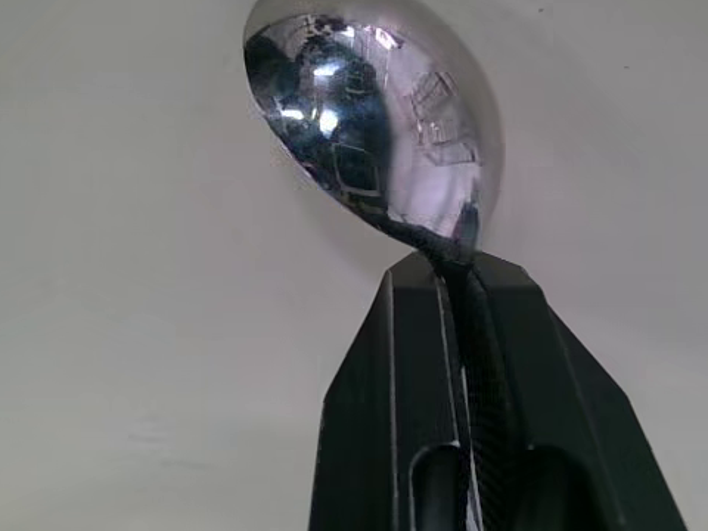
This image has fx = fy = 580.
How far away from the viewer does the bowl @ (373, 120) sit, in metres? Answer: approx. 0.087 metres
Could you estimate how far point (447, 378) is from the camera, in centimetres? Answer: approx. 6.7 centimetres
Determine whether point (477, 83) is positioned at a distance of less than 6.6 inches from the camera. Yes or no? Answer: yes
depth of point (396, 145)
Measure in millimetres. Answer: approx. 87 millimetres
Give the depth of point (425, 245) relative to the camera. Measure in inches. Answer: approx. 3.5 inches
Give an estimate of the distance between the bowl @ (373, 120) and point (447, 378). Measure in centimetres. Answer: approx. 4.1 centimetres
